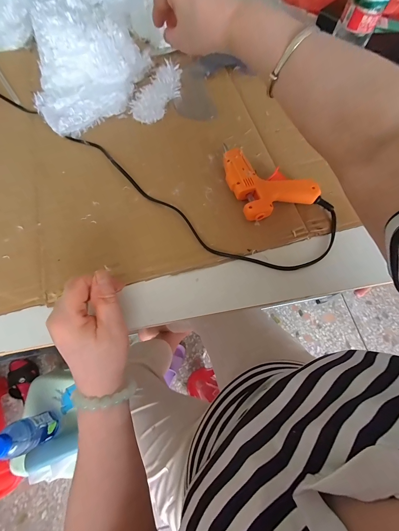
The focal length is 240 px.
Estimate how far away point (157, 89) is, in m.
0.391
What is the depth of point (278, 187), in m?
0.331
